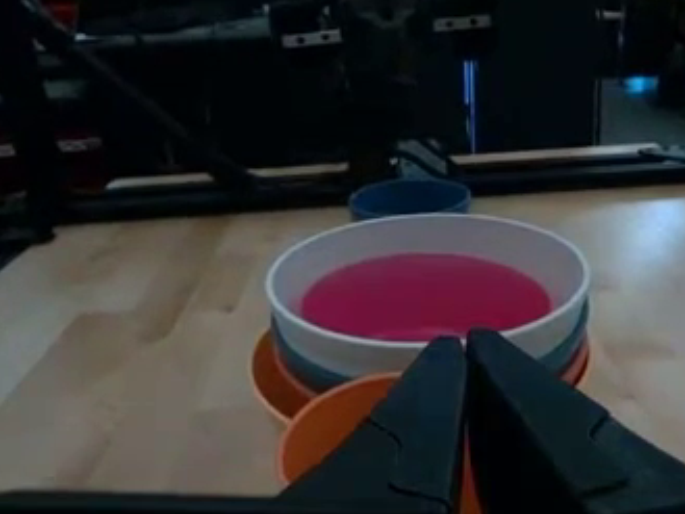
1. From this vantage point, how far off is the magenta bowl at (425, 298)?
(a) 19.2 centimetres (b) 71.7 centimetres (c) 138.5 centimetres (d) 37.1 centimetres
(d) 37.1 centimetres
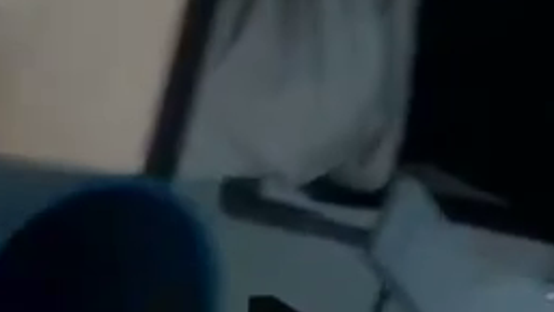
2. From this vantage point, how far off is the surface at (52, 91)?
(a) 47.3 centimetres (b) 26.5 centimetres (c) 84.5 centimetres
(b) 26.5 centimetres
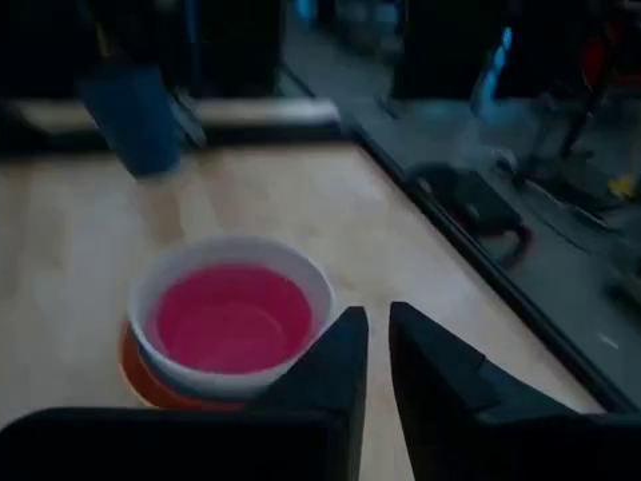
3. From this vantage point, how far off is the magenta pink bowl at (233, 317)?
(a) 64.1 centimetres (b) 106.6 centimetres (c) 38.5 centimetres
(c) 38.5 centimetres
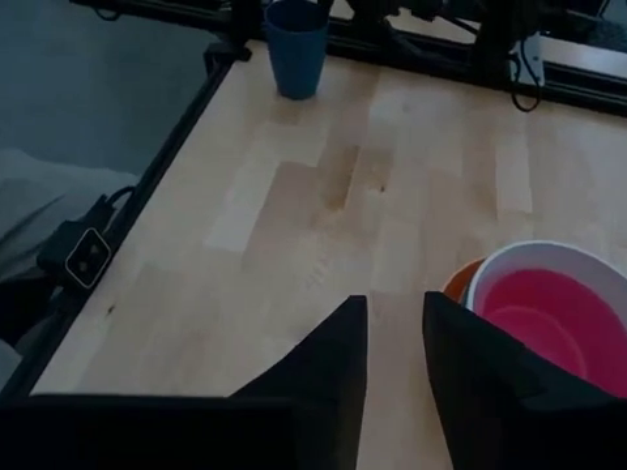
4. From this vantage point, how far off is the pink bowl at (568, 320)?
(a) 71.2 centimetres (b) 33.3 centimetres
(b) 33.3 centimetres
